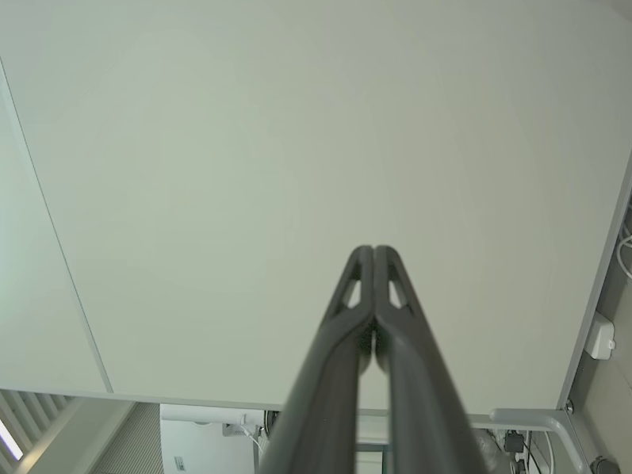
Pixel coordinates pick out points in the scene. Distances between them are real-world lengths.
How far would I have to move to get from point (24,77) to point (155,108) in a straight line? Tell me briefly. Around 9.8 inches, point to point.
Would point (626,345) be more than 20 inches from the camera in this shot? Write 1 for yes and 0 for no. 1
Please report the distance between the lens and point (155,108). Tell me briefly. About 29.6 inches from the camera.
